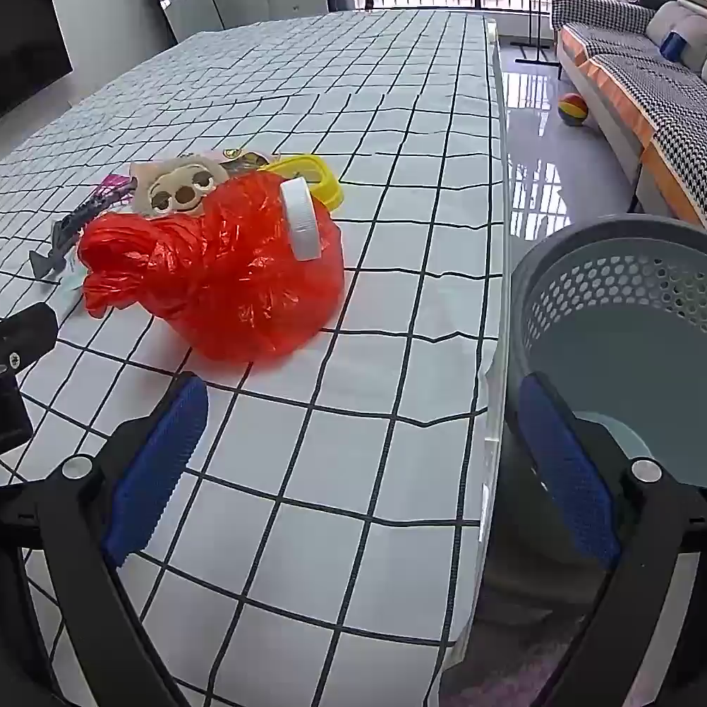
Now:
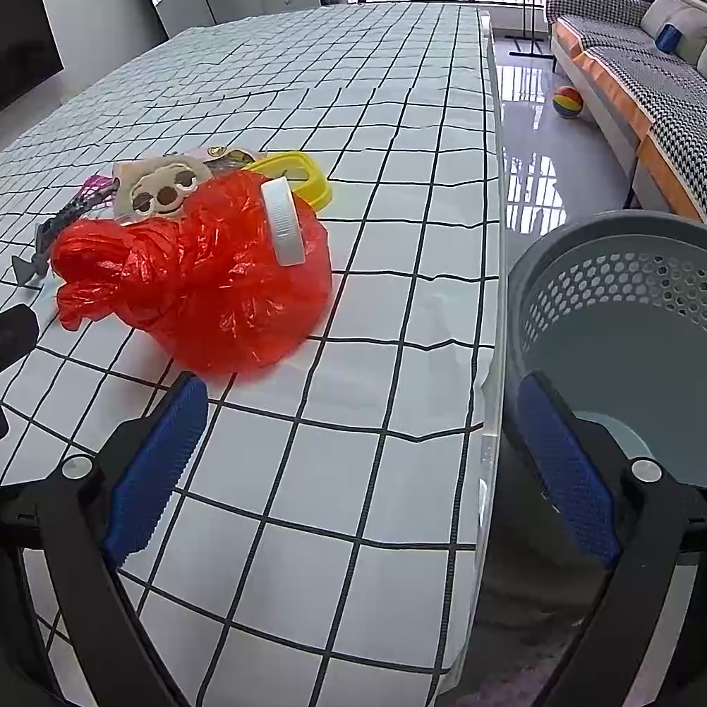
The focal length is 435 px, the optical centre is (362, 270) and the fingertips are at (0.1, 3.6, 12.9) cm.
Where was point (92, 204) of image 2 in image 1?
[110, 202]
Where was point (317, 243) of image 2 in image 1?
[331, 241]
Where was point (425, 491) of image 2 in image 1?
[432, 472]
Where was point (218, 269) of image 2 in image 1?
[238, 263]
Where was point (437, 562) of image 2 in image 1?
[443, 537]
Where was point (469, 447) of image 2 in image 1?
[474, 430]
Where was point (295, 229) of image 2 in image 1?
[312, 225]
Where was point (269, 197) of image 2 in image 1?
[288, 196]
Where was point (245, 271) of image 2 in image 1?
[264, 264]
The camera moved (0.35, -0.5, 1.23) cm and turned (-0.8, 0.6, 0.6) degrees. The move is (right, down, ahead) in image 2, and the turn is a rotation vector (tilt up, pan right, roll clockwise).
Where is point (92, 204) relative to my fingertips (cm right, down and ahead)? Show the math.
Match in image 1: (110, 202)
Lens distortion: too large to triangulate
Depth ≈ 27.2 cm
Right of the camera ≈ -19.8 cm
Down from the camera ≈ -4.9 cm
From the fingertips = (right, down, depth) - fingertips = (-19.8, -4.9, 27.2) - (0.1, 3.6, 12.9) = (-19.9, -8.5, 14.3) cm
Would the fingertips close on that exact spot? no
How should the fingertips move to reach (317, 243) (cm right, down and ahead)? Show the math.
Match in image 1: (331, 241)
Lens distortion: small
Corrected for the turn = (331, 241) rotated by (0.8, -0.6, -0.6) degrees = (326, 235)
Shift in x = 326 - 317 = 9 px, too small to triangulate
Depth ≈ 21.2 cm
Right of the camera = (x - centre x) · depth / focal length = (317 - 362) · 21.2 / 435 = -2.2 cm
Down from the camera = (y - centre y) · depth / focal length = (243 - 270) · 21.2 / 435 = -1.3 cm
From the fingertips = (right, down, depth) - fingertips = (-2.2, -1.3, 21.2) - (0.1, 3.6, 12.9) = (-2.3, -4.9, 8.3) cm
Would the fingertips close on that exact spot? no
